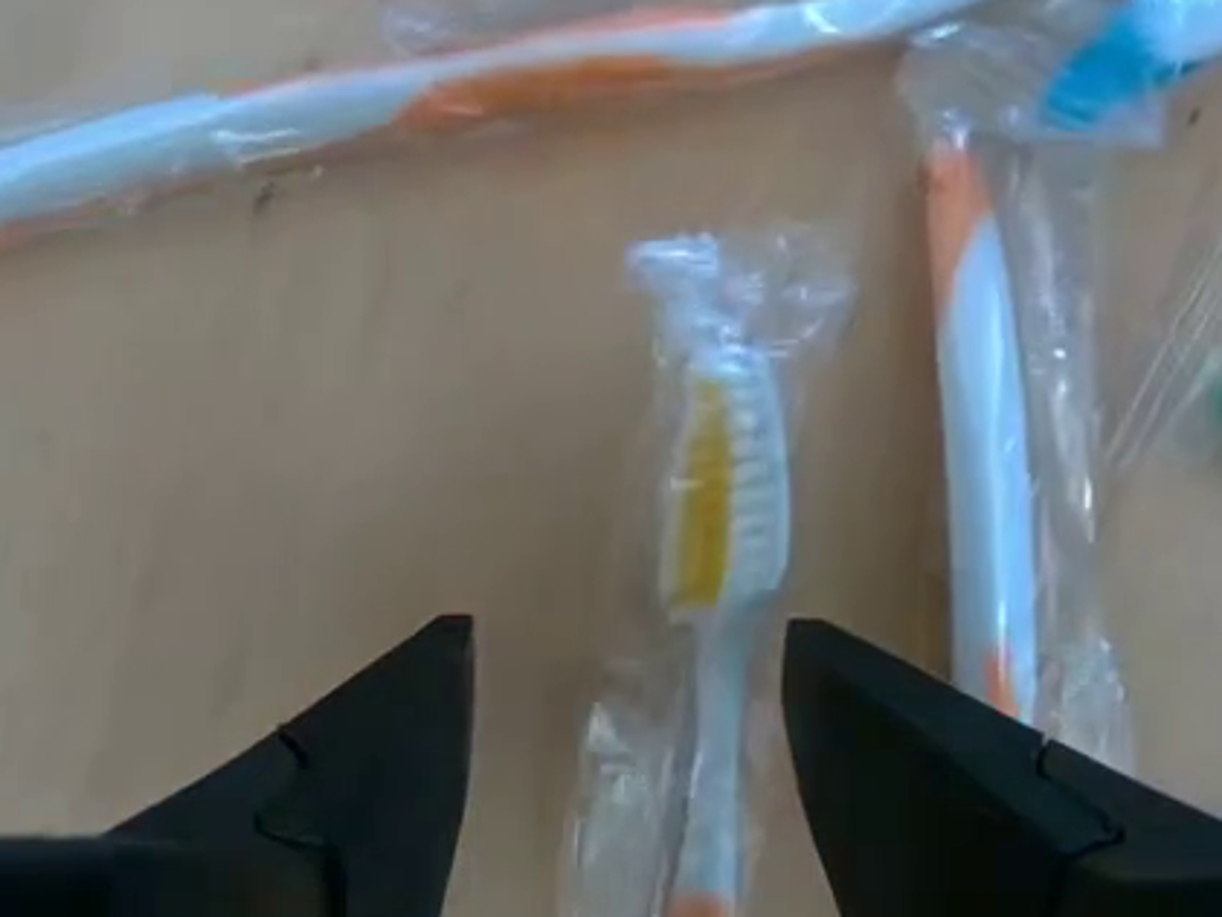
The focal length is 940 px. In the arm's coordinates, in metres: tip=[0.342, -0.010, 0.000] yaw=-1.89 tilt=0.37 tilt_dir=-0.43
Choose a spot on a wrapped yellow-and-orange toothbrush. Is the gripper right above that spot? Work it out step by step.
Wrapped yellow-and-orange toothbrush: pixel (700, 544)
Spot straight below the gripper: (620, 650)
Gap right in the picture ≈ 0.010 m
Gap up in the picture ≈ 0.013 m
Picture right, in the arm's axes = (cos(yaw), sin(yaw)) = (cos(-1.89), sin(-1.89)) = (-0.314, -0.949)
Picture up, in the arm's axes = (-sin(yaw), cos(yaw)) = (0.949, -0.314)
Move = gap right · picture right + gap up · picture up = 0.010 · (-0.314, -0.949) + 0.013 · (0.949, -0.314) = (0.009, -0.014) m
Goal = tip + move = (0.342, -0.010) + (0.009, -0.014) = (0.351, -0.024) m
Distance to move = √(0.009² + (-0.014)²) = 0.017 m
Lined up (within 0.02 m)? 0.017 < 0.02, so yes
